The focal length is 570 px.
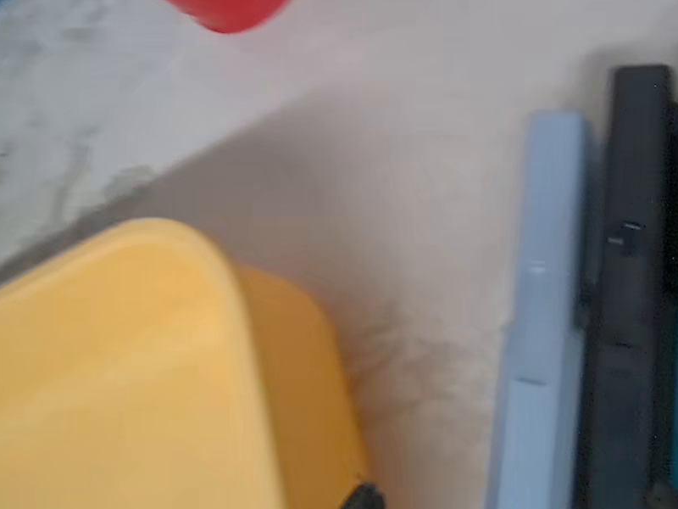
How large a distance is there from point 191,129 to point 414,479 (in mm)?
204

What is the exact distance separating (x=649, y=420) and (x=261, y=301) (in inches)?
5.06

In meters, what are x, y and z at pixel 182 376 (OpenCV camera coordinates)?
(-0.065, 0.050, 0.300)

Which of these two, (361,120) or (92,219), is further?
(92,219)

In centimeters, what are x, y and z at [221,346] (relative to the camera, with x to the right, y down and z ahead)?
(-4.7, 3.7, 28.8)

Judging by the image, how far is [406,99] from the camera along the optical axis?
0.26 meters

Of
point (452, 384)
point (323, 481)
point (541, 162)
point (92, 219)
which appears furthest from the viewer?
point (92, 219)

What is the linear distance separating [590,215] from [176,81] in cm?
25.1

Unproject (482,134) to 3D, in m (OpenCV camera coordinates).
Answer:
(0.059, -0.046, 0.230)

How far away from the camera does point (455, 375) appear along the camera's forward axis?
0.22 metres

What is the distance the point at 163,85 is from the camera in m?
0.35

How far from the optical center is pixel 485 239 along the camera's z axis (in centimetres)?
22.3

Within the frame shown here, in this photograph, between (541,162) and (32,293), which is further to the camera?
(32,293)

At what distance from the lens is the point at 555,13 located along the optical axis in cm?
21.7

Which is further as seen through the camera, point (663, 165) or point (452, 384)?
point (452, 384)

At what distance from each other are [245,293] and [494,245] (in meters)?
0.09

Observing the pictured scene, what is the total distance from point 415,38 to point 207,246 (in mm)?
125

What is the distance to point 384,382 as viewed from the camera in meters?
0.24

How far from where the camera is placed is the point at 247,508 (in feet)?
0.88

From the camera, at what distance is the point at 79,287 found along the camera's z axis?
0.831 feet

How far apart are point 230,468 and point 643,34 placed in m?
0.24

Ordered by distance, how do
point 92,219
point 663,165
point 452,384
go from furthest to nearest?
1. point 92,219
2. point 452,384
3. point 663,165

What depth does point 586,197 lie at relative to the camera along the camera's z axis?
0.17 m
